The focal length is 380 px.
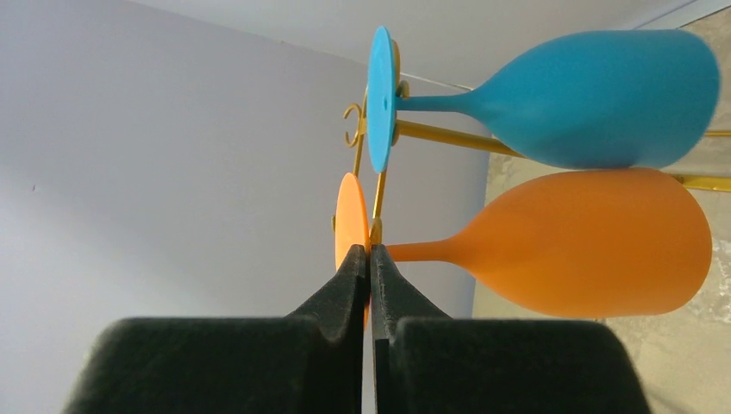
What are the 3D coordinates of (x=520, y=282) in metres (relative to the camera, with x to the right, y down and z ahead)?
(0.065, 0.030, 0.163)

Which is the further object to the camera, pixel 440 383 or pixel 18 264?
pixel 18 264

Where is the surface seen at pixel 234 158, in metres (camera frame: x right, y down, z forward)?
(-0.217, -0.086, 0.588)

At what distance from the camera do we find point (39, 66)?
51.6 cm

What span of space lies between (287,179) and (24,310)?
0.41 m

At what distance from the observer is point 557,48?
0.17 metres

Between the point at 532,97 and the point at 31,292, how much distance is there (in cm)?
67.2

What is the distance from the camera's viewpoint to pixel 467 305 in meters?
0.70

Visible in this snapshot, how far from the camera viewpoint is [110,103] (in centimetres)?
54.0

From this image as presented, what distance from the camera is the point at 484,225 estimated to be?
0.546ft

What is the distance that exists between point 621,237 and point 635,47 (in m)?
0.08

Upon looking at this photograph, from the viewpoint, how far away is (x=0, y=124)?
508 mm

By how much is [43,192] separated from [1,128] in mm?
99

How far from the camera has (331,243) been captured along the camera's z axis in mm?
632

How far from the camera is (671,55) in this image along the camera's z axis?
0.520 ft

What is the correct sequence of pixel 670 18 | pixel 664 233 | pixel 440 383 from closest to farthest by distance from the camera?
pixel 440 383, pixel 664 233, pixel 670 18

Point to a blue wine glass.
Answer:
(594, 99)

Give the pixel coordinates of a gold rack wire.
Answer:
(377, 194)

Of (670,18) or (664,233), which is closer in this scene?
(664,233)
